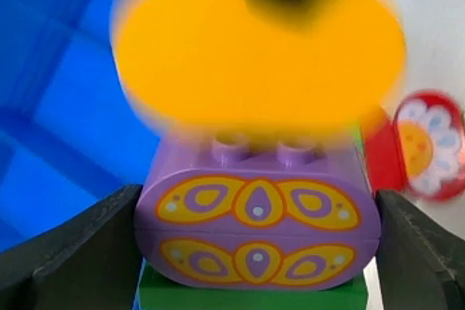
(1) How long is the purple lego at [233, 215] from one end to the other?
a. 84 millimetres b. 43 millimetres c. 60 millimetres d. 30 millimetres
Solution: c. 60 millimetres
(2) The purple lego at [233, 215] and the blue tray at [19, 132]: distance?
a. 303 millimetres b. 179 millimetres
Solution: a. 303 millimetres
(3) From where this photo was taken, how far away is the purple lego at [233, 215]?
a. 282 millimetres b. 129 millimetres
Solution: b. 129 millimetres
